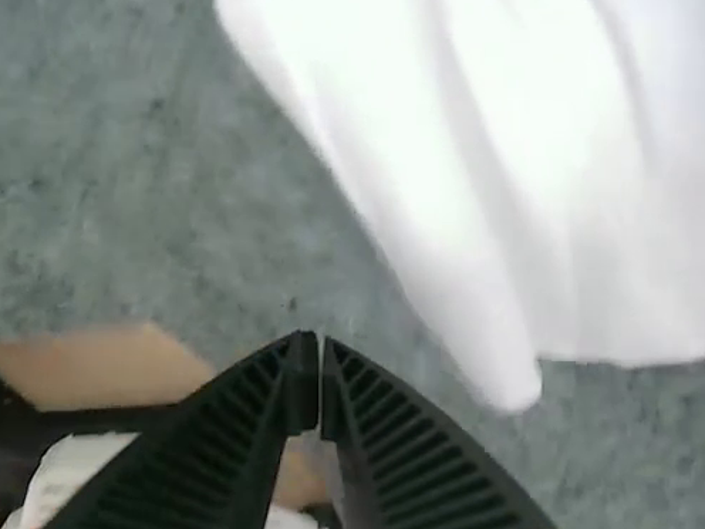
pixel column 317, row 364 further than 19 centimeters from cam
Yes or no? No.
